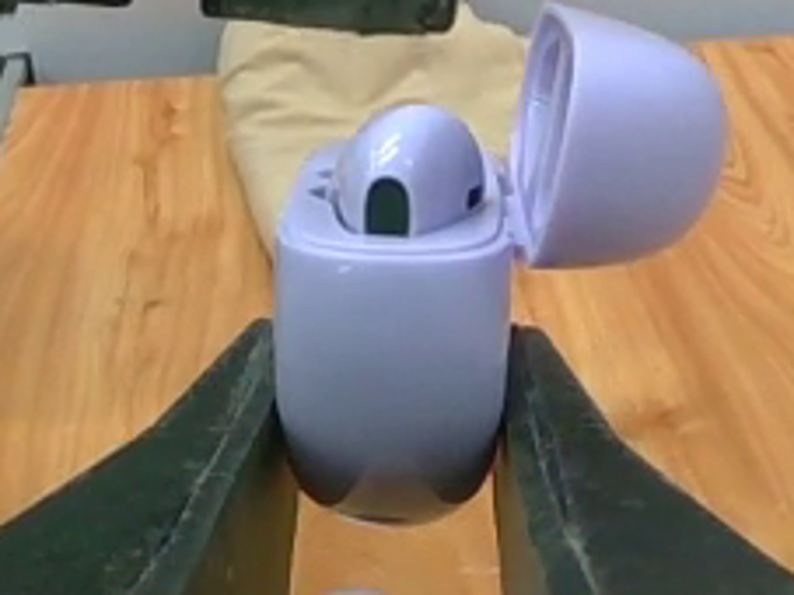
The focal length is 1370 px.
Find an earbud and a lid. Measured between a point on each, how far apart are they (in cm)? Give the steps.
Earbud: pixel (410, 173), depth ≈ 11.5 cm
Lid: pixel (620, 117), depth ≈ 11.5 cm
Gap across the image ≈ 1.8 cm
Depth gap = 11.5 − 11.5 = 0.0 cm
Distance = √(gap across the image² + depth gap²) = √(1.8² + 0.0²) = 1.8 cm
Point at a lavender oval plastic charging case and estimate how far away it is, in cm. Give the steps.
Position in the image: (386, 320)
Opposite edges: (291, 449), (633, 28)
Size in the image = √((633 − 291)² + (449 − 28)²) = 542 px
Actual size ≈ 4.7 cm
Distance from the camera = focal length × actual size ÷ size in the image = 1370 × 4.7 ÷ 542 = 11.9 cm
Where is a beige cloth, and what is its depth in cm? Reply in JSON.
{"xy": [302, 85], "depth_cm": 70.0}
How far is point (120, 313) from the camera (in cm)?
59.1
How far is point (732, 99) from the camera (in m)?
0.750
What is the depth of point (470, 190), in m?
0.117
